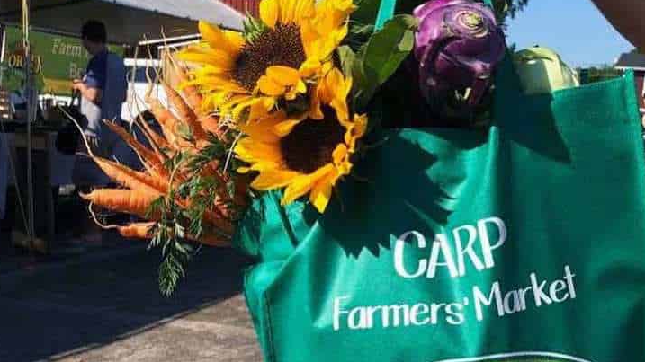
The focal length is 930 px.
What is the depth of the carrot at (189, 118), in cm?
131.8
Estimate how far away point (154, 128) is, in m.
1.38
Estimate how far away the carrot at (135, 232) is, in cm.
141.4
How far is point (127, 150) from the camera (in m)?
1.38
